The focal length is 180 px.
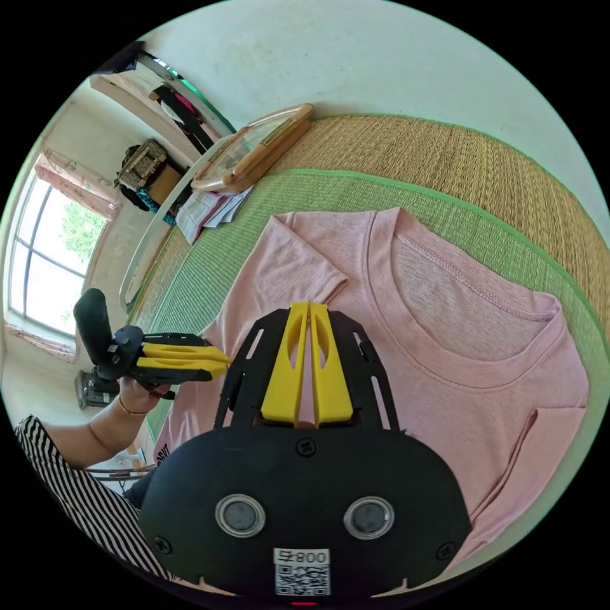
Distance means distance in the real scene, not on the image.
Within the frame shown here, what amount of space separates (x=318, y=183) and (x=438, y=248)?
9.55 inches

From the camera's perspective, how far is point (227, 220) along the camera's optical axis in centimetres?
38.7

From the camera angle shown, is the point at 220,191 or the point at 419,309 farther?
the point at 220,191

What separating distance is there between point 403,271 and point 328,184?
8.48 inches

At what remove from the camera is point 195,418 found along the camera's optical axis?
0.925ft

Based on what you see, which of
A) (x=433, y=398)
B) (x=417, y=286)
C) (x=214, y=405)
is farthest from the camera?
(x=214, y=405)

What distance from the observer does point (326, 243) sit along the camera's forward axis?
0.239 m

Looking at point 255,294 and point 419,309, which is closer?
point 419,309

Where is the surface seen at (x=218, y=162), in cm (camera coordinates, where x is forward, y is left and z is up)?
(48.2, 33.6, 55.4)

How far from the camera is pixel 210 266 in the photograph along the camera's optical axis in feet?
1.234

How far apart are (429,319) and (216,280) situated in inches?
14.84

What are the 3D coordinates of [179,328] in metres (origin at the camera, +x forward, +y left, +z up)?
(0.383, 0.326, -0.046)

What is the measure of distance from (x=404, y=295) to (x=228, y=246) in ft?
1.180

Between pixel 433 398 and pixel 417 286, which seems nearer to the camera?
pixel 433 398

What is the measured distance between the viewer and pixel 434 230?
0.177 meters

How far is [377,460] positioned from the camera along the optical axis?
0.132ft

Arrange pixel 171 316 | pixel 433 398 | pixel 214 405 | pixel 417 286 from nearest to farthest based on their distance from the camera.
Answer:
pixel 433 398
pixel 417 286
pixel 214 405
pixel 171 316

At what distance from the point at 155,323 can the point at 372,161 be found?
2.452 ft

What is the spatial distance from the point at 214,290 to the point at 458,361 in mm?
412

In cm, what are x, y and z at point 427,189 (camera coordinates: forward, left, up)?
(19.0, -17.8, 17.7)

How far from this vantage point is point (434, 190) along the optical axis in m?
0.185

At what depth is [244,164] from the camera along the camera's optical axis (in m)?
0.335

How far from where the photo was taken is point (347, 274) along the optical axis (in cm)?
21.4
